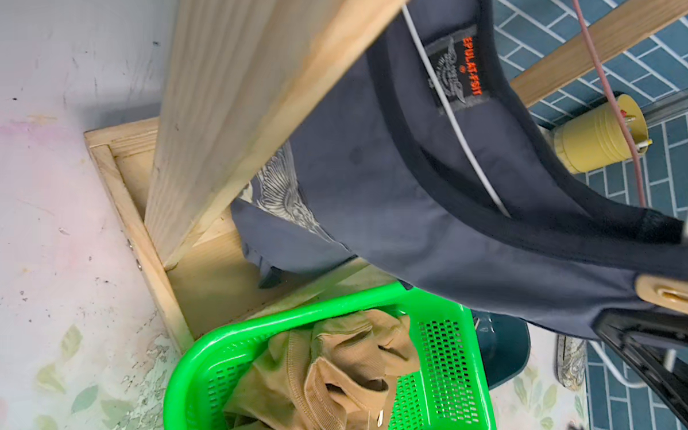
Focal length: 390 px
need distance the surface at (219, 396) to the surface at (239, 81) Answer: Around 41.8cm.
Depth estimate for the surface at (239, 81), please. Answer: Around 10.8cm.
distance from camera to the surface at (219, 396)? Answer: Around 44.1cm.
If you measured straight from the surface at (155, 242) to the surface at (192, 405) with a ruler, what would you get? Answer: Around 15.6cm.
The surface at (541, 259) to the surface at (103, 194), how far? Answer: Around 43.9cm.
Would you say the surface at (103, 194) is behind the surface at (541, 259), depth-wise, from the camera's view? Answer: Yep.
